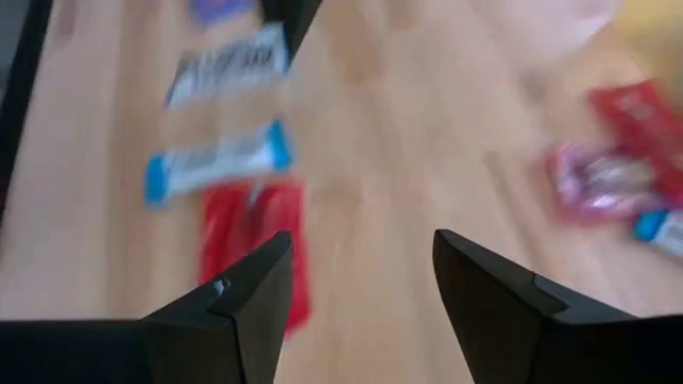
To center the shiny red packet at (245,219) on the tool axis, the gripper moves 68mm left and 35mm down.
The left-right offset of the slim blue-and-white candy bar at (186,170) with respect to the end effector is 109mm left.
